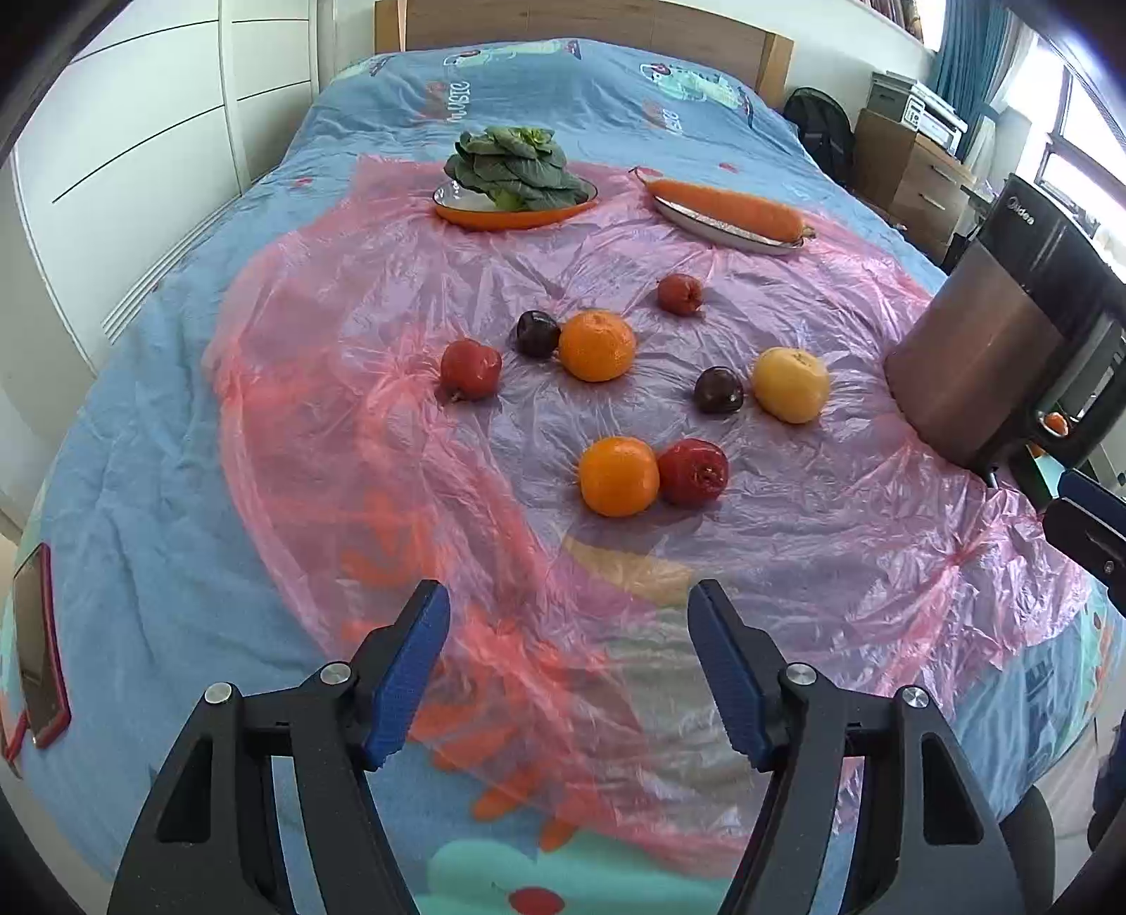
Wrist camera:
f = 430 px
### what's the camera-frame offset from the red apple near (694, 468) to the orange near (619, 481) (left/right, up/down, forward/back)? [cm]
3.6 centimeters left / 0.6 centimeters down / 0.5 centimeters back.

### which direction does the pink plastic bag near (877, 560) need to be dragged to reach the orange near (619, 481), right or left?
Left.

### Is the orange near (619, 481) too wide to grasp if the fingers open to 2 centimeters? Write 1 for yes and 0 for no.
1

